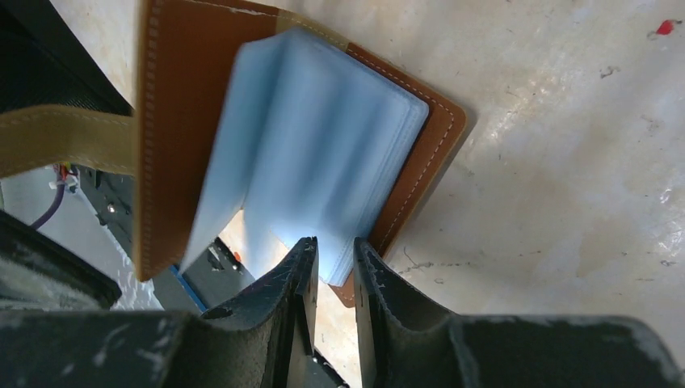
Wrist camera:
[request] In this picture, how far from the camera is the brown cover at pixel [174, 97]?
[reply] I'd estimate 10.7 centimeters.
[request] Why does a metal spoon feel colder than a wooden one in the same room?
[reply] Metal conducts heat away from your hand faster than wood does.
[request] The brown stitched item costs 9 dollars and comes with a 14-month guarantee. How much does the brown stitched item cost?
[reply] The brown stitched item costs 9 dollars.
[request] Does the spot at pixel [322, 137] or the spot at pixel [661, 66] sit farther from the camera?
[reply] The more distant is the spot at pixel [322, 137].
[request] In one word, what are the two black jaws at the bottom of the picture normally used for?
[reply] Gripping
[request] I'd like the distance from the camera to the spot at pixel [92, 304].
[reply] It's about 9.7 centimeters away.
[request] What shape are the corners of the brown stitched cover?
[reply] Rounded
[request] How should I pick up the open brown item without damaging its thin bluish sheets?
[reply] Grip the sturdier brown cover gently
